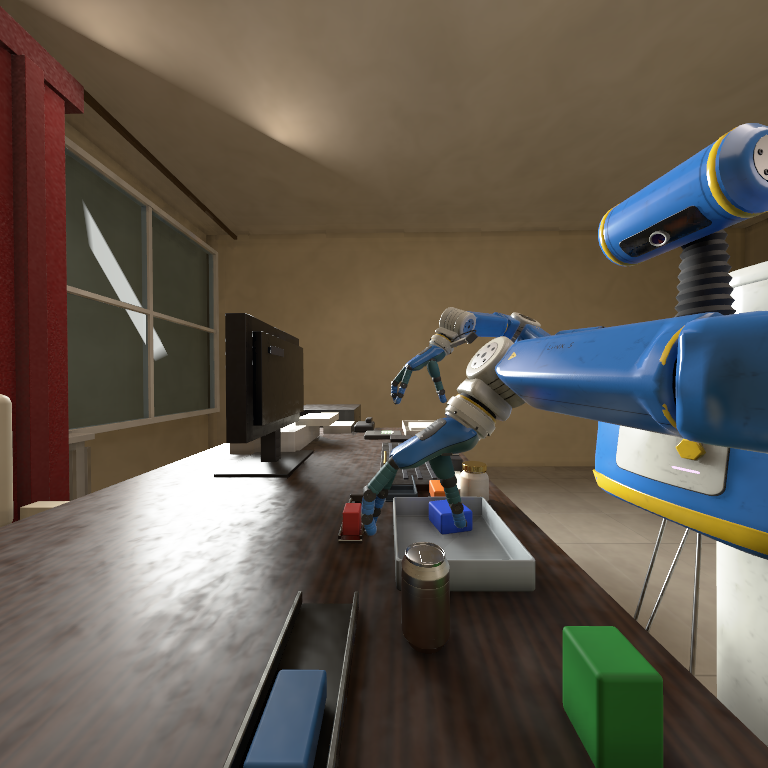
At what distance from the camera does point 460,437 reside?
1.141ft

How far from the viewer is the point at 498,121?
2179mm

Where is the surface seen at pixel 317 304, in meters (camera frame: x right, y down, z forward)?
(-0.854, -1.021, 3.808)

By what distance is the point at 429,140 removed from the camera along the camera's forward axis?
92.38 inches

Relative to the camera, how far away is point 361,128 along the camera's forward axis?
223.2 centimetres

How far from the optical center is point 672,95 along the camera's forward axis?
78.28 inches

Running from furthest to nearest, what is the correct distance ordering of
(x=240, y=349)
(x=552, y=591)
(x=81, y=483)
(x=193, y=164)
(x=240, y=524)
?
(x=193, y=164) → (x=81, y=483) → (x=240, y=349) → (x=240, y=524) → (x=552, y=591)

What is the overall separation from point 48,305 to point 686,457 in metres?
2.587

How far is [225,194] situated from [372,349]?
7.295ft

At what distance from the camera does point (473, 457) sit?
3.795 meters

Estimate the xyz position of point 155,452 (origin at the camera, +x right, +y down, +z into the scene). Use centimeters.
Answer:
(-228.6, 68.5, 296.7)

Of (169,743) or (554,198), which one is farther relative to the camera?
(554,198)

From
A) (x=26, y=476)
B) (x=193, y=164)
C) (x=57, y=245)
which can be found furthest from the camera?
(x=193, y=164)

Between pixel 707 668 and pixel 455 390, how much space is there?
286.6 centimetres

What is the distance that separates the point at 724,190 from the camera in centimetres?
37.5

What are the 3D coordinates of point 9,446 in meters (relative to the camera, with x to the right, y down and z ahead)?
(-1.348, 0.225, 1.067)

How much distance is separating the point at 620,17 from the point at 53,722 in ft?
9.932

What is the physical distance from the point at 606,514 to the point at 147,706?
3.038 meters

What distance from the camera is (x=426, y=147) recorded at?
2.416m

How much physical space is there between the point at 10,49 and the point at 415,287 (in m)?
3.250

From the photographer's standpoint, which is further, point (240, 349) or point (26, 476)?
point (26, 476)

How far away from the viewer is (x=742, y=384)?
0.455 feet
